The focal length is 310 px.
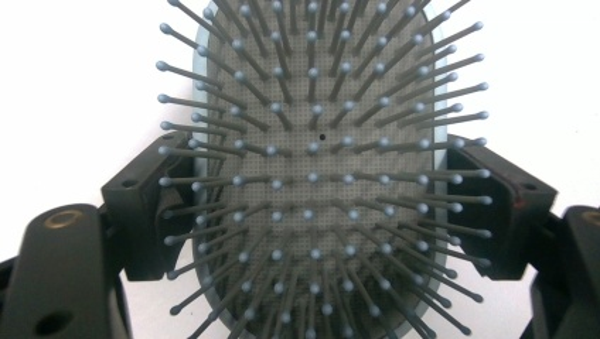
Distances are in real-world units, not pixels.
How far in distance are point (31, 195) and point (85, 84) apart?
0.066 metres

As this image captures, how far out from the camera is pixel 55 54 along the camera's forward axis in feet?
0.532

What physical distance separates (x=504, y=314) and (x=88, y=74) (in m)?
0.254

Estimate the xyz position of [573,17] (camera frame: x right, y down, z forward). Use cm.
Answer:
(14.4, -8.1, 16.1)

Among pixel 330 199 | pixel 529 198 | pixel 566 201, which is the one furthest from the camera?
pixel 566 201

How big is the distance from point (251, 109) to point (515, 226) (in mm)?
76

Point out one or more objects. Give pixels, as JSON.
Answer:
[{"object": "hairbrush", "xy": [319, 177]}]

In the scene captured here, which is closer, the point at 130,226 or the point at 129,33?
the point at 130,226

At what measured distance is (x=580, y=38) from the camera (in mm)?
161

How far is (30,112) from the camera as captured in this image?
0.162 metres

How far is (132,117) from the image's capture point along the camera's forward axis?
0.161m

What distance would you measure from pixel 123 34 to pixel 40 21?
0.045 m

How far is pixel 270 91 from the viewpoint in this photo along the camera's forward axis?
0.093 meters

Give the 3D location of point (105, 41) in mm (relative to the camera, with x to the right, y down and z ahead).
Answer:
(-104, -69, 162)

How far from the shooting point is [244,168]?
0.305ft

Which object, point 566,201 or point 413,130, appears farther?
point 566,201

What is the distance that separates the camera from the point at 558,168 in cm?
15.9

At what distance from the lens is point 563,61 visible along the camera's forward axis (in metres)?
0.161
